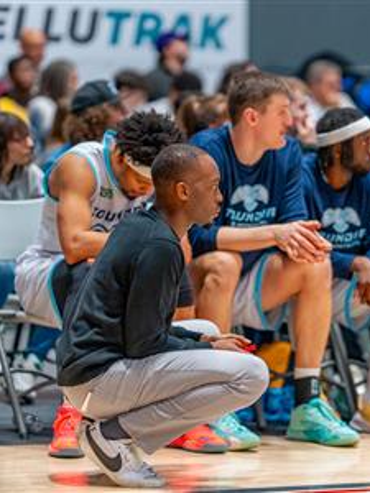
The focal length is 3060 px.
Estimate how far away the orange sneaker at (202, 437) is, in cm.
1130.1
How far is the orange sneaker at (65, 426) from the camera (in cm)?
1089.5
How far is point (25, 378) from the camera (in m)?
13.77
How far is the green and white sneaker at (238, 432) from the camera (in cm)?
1138.5
